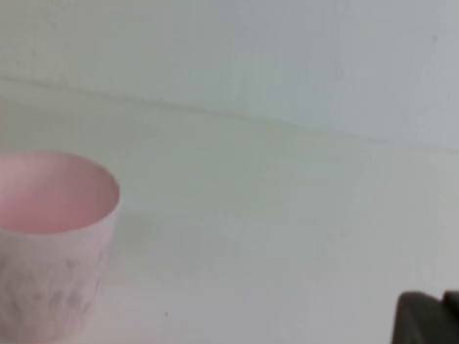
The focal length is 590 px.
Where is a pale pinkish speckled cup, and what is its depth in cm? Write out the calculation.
Pixel: (39, 209)
Endpoints: (30, 151), (63, 337)
Size in the image = sqrt((63 - 30)^2 + (337 - 151)^2) = 189 px
Real size ≈ 10.2 cm
Distance = focal length * real size / size in the image = 590 * 10.2 / 189 = 31.8 cm
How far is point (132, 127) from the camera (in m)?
0.55
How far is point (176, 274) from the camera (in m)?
0.39
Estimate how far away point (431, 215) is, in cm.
51.6
